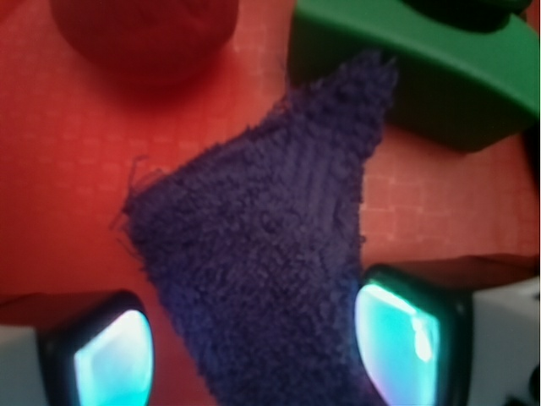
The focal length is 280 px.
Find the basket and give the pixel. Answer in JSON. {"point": null}
Where in the image do you see the rag, and how far from the camera (in mm)? Answer in JSON. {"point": [263, 263], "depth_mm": 69}
